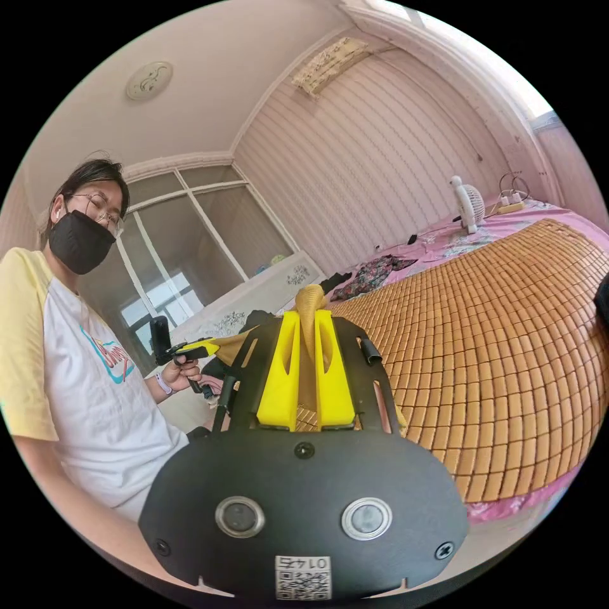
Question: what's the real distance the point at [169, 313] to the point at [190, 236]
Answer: 85 cm.

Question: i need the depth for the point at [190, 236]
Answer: 158 cm.

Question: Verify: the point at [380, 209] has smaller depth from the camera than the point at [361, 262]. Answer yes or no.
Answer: Yes.

